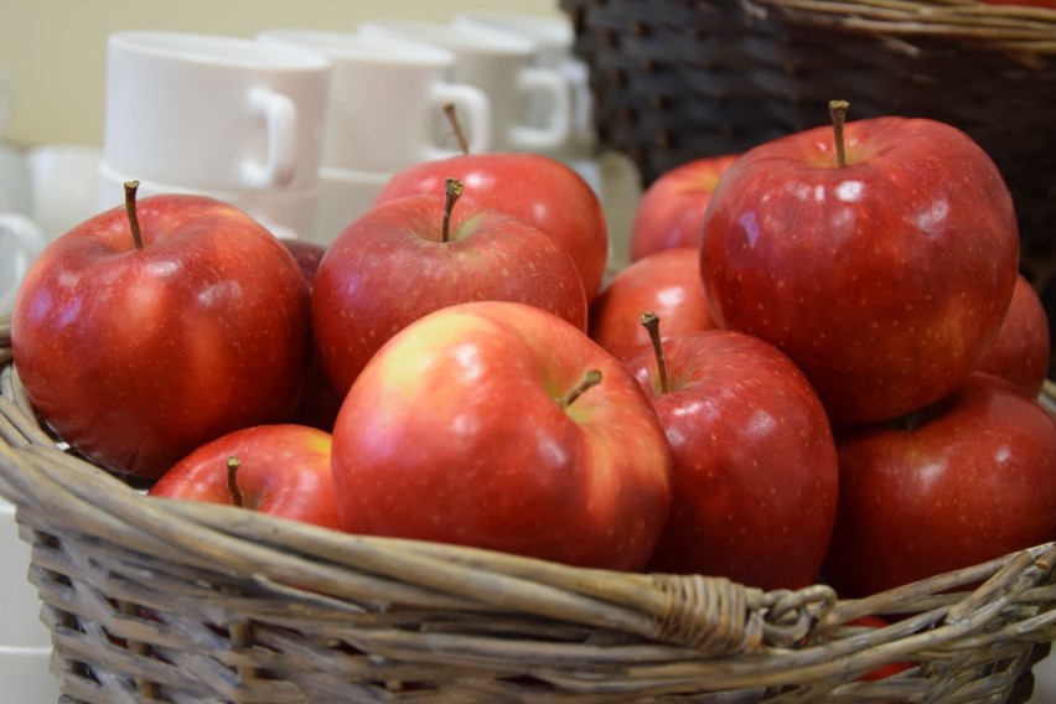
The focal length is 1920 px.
distance from camera to the mug handle @ column 277, row 140	676 mm
lens-to-red apple @ column 502, row 440 distance	474 mm
depth to the white ceramic mug @ column 388, row 99	770 mm
